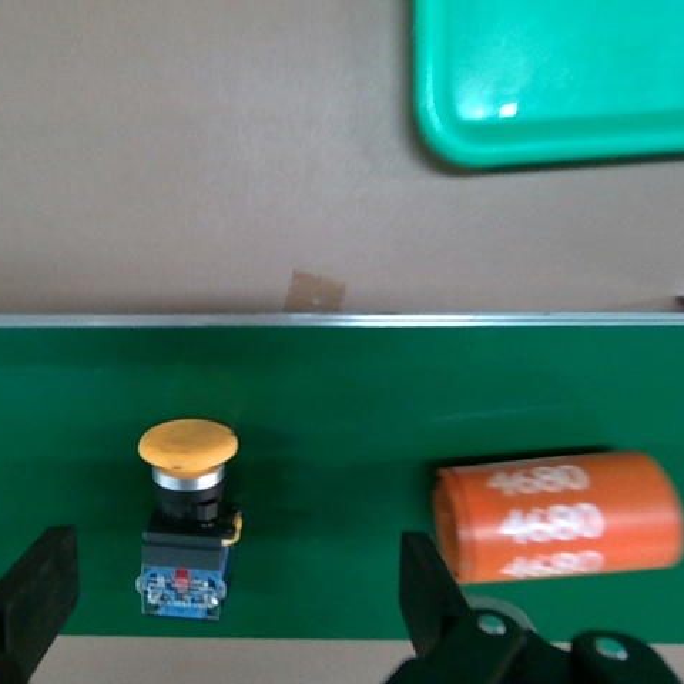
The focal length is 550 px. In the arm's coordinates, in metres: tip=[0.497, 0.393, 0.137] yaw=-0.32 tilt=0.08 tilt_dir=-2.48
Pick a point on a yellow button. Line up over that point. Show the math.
Yellow button: at (188, 448)
Spot straight below the gripper: (260, 454)
Offset right in the picture: about -0.027 m
Offset up in the picture: about 0.011 m
Picture right, in the arm's axes = (cos(yaw), sin(yaw)) = (cos(-0.32), sin(-0.32)) = (0.949, -0.315)
Picture up, in the arm's axes = (-sin(yaw), cos(yaw)) = (0.315, 0.949)
Move = offset right * picture right + offset up * picture up = -0.027 * (0.949, -0.315) + 0.011 * (0.315, 0.949) = (-0.022, 0.019) m
Target = tip + move = (0.497, 0.393) + (-0.022, 0.019) = (0.475, 0.412) m
Length of the move = sqrt((-0.022)^2 + 0.019^2) = 0.029 m
Lined up before the move (within 0.02 m)? 0.029 >= 0.02, so no
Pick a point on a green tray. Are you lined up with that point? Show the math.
Green tray: at (527, 81)
Spot straight below the gripper: (260, 454)
Offset right in the picture: about 0.127 m
Offset up in the picture: about 0.165 m
Picture right, in the arm's axes = (cos(yaw), sin(yaw)) = (cos(-0.32), sin(-0.32)) = (0.949, -0.315)
Picture up, in the arm's axes = (-sin(yaw), cos(yaw)) = (0.315, 0.949)
Move = offset right * picture right + offset up * picture up = 0.127 * (0.949, -0.315) + 0.165 * (0.315, 0.949) = (0.172, 0.117) m
Target = tip + move = (0.497, 0.393) + (0.172, 0.117) = (0.669, 0.510) m
Length of the move = sqrt(0.172^2 + 0.117^2) = 0.208 m
Lined up (within 0.02 m)? 0.208 >= 0.02, so no
